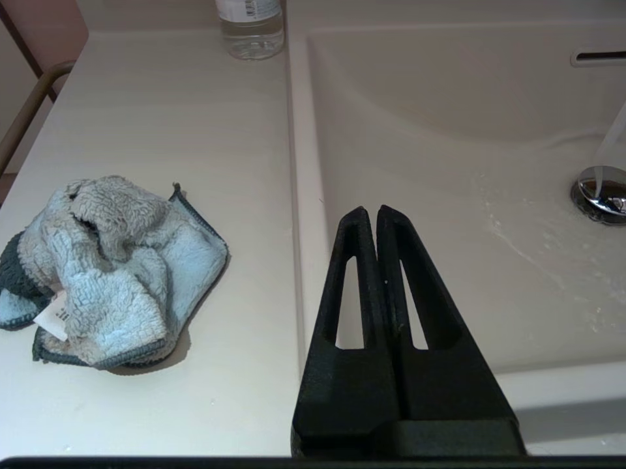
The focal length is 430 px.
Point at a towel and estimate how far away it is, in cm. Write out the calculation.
Pixel: (121, 246)
Opposite edges: (33, 358), (183, 196)
Span in the image = sqrt((183 - 33)^2 + (358 - 196)^2) = 221 px
Actual span: about 14.3 cm
Distance = focal length * actual span / span in the image = 430 * 14.3 / 221 = 27.8 cm
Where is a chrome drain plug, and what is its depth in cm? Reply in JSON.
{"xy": [613, 200], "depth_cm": 38.4}
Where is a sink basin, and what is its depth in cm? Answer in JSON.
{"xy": [454, 113], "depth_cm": 44.3}
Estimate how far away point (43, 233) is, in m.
0.239
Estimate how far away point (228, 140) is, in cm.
37.9
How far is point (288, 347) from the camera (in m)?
0.258
